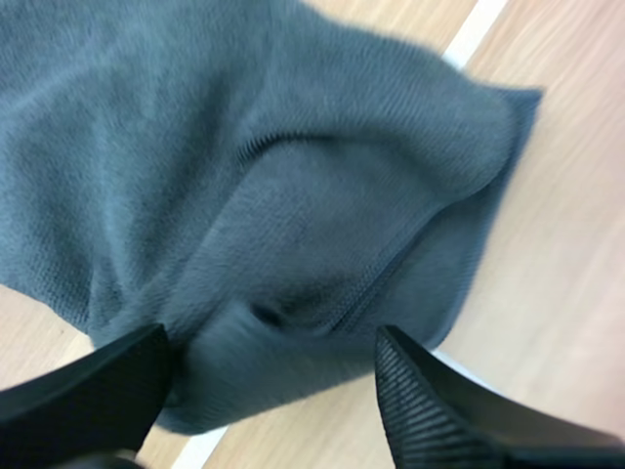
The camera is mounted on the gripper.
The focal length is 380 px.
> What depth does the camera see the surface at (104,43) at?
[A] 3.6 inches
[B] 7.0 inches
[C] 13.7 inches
B
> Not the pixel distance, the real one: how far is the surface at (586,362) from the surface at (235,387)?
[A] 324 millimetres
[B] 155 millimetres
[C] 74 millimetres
B
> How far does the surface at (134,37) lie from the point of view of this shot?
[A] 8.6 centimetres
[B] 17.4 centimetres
B
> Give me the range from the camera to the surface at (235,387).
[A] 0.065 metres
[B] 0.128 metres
B
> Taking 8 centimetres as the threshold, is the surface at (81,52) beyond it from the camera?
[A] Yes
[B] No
A
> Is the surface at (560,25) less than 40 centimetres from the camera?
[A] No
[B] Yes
B
